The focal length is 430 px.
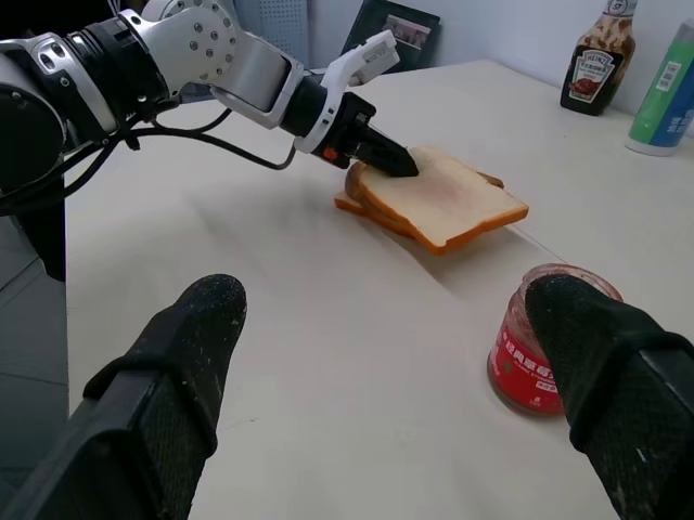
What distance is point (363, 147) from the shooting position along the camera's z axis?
37.7 centimetres

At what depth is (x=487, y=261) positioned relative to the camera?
0.370 m

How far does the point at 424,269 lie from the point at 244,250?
15.4cm

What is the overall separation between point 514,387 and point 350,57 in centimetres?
27.6

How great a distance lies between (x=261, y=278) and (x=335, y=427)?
13.9 centimetres

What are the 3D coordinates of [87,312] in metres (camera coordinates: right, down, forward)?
(-0.186, 0.038, 0.311)

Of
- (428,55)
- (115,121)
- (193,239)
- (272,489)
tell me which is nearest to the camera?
(272,489)

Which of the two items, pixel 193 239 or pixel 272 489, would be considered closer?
pixel 272 489

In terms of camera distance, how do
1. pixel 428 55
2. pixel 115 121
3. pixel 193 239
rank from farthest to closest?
pixel 428 55
pixel 193 239
pixel 115 121

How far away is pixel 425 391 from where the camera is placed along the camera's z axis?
269 millimetres

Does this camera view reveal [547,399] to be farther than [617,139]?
No

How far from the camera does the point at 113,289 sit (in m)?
0.329

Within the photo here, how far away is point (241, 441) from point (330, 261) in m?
0.166

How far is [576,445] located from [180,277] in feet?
1.027

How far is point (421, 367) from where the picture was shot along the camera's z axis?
0.929 ft

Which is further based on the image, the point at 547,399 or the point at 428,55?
the point at 428,55

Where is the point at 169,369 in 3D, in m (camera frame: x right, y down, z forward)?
(-0.027, 0.017, 0.066)

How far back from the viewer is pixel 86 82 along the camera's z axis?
260 mm

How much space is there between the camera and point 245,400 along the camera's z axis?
0.259 meters

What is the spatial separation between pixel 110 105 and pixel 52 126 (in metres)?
0.045

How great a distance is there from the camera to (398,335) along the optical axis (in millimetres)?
303

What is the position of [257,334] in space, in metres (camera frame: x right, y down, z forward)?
(-0.058, 0.051, 0.298)

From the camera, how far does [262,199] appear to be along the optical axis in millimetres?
430
